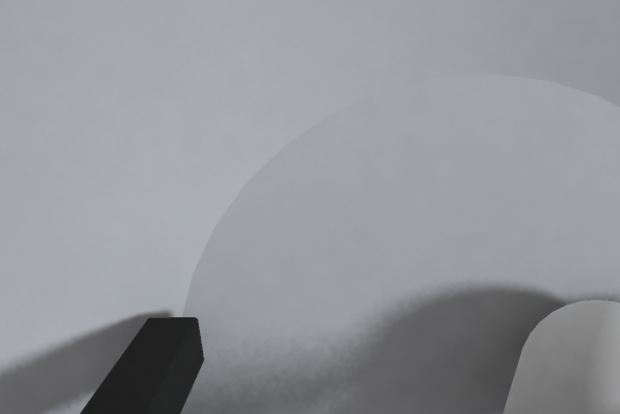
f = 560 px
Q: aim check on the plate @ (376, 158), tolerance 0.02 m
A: No.
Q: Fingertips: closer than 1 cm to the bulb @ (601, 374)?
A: No.
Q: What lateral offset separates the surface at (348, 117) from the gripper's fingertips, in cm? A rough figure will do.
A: Approximately 2 cm to the left.
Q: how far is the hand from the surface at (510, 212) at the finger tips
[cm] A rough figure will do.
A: 3 cm in a straight line.
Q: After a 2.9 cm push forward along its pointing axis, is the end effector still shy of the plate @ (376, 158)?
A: No.
